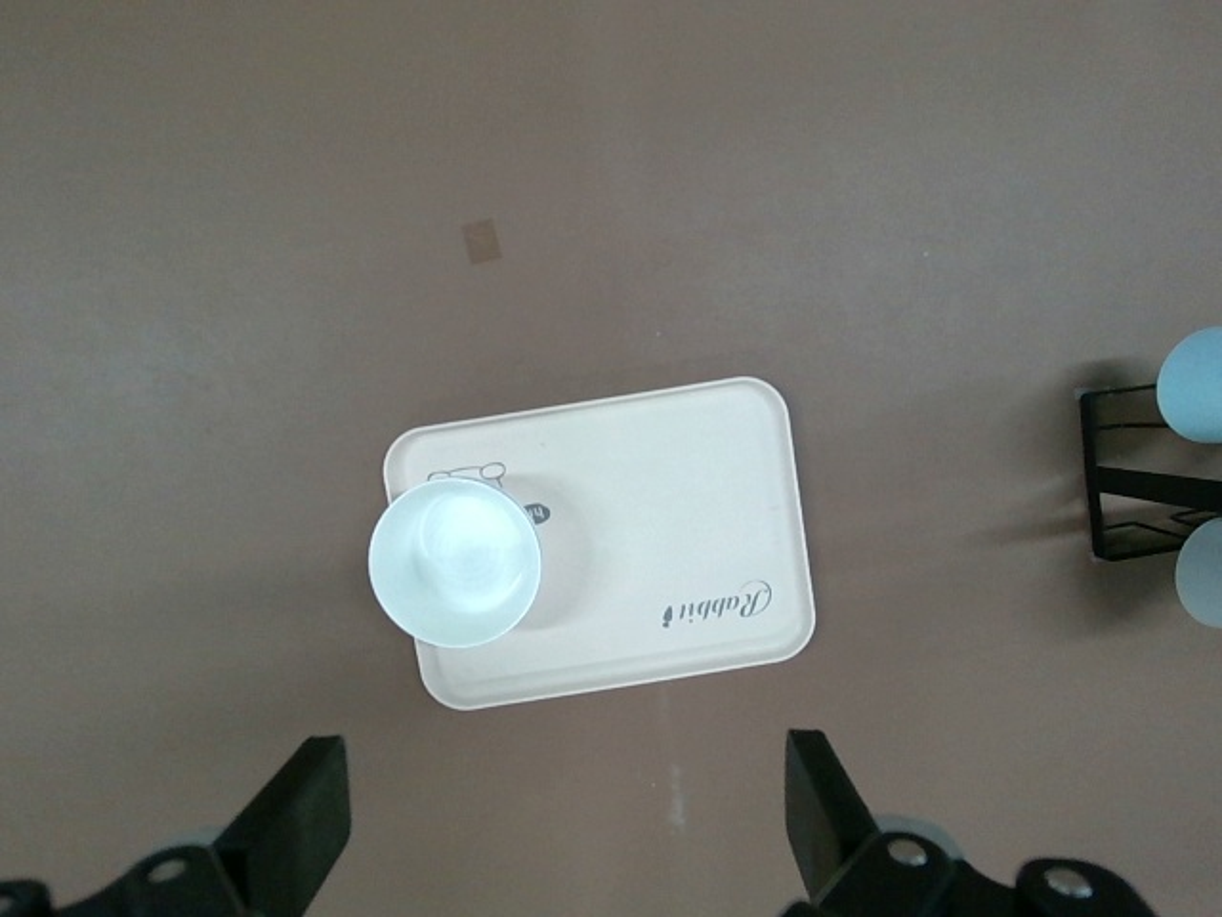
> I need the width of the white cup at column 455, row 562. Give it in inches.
4.7 inches, roughly.
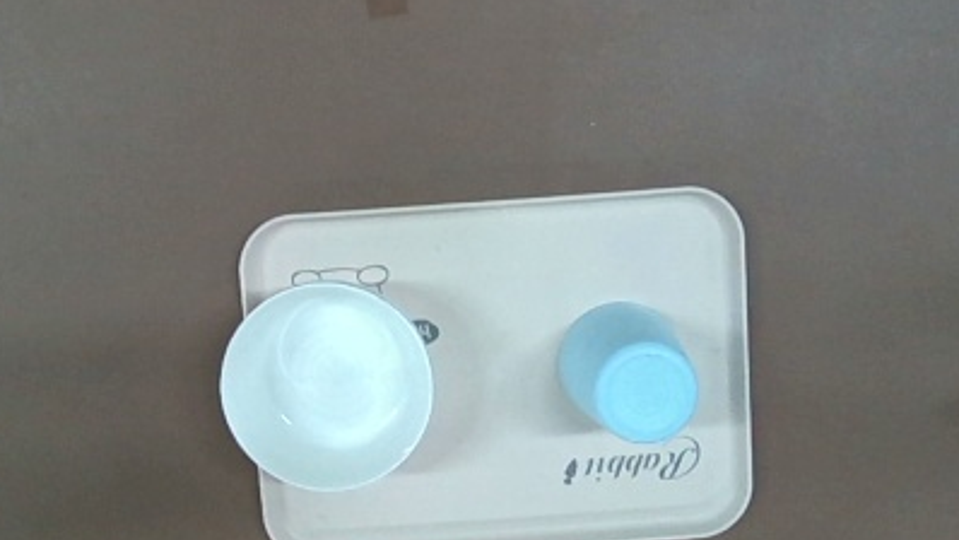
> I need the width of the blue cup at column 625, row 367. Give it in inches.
2.6 inches, roughly.
